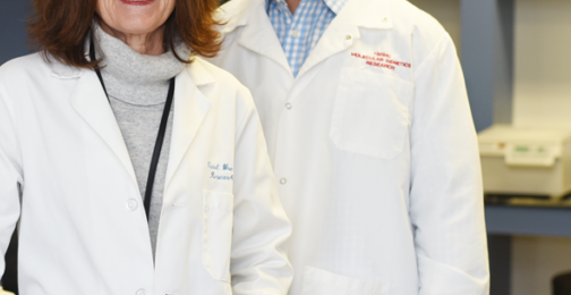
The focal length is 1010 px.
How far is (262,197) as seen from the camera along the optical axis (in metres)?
1.54

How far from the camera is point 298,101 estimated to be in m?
1.89

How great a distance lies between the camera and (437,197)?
6.00ft

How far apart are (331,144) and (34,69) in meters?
0.64

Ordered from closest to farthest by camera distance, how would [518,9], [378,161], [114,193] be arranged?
[114,193]
[378,161]
[518,9]

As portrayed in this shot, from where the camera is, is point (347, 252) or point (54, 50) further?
point (347, 252)

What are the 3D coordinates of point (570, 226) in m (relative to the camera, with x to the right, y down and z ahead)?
(1.06, 0.29, 3.85)

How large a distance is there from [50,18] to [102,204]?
0.28m

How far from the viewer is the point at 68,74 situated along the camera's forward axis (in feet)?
4.61

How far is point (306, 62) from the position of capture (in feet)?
6.19

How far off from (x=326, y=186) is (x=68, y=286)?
0.63 meters

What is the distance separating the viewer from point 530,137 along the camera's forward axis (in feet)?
13.1

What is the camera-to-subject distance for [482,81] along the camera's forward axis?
14.6 ft

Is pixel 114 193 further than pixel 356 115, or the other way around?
pixel 356 115

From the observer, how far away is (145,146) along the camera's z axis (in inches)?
56.4

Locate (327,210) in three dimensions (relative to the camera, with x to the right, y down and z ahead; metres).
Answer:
(0.08, 0.11, 1.87)

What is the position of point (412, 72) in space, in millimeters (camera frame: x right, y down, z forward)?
(235, -140, 1880)

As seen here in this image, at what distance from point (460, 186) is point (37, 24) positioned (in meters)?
0.81

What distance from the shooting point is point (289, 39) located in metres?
1.96

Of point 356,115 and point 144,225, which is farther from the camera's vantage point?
point 356,115

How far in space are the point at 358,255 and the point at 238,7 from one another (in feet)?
1.79

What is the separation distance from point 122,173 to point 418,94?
69 centimetres

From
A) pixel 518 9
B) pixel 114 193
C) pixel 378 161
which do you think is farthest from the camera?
pixel 518 9
